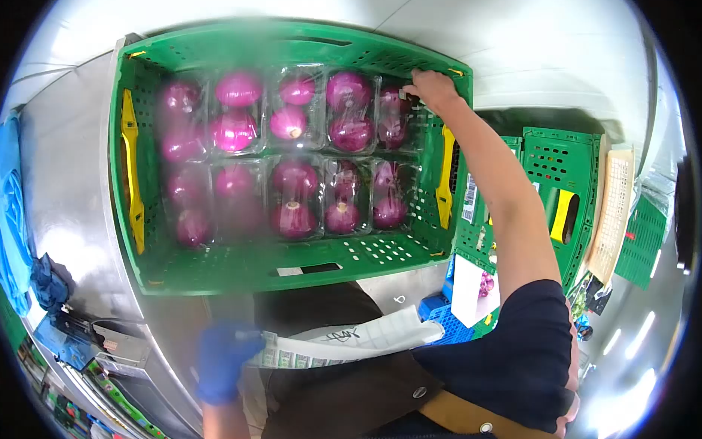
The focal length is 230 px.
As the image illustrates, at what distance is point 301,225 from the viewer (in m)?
0.46

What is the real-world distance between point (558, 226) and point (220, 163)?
29.94 inches

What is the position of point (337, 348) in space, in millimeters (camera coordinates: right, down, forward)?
(-15, 155, 245)

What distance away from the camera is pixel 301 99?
1.257ft

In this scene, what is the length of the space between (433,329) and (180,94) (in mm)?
570

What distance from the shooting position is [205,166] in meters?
0.36

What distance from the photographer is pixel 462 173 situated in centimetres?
40.5

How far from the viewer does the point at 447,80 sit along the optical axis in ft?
1.15

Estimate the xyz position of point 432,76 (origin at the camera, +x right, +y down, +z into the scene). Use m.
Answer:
(0.154, -0.263, 0.349)

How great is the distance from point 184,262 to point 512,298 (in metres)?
0.52

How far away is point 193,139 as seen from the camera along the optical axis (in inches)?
12.98

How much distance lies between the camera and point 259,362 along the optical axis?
225mm

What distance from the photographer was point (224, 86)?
1.022ft

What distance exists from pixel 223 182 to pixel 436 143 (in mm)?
453

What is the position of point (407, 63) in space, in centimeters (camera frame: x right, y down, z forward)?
(11.6, -31.1, 37.6)

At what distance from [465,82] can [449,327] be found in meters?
1.92

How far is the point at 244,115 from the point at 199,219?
0.725 ft

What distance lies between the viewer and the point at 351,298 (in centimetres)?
54.1
